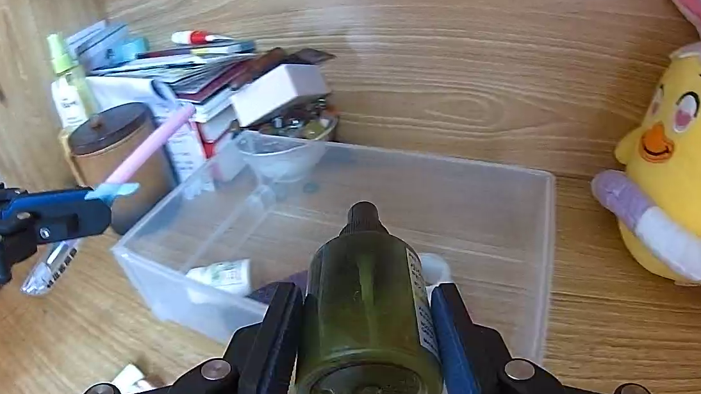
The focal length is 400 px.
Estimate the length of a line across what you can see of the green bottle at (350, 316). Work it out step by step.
Physical span ≈ 3.4 cm
Opposite edges: (303, 325), (428, 304)
Span in the image = sqrt((428 - 303)^2 + (325 - 304)^2) = 127 px
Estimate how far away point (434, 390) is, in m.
0.093
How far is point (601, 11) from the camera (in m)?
0.264
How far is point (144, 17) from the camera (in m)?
0.435
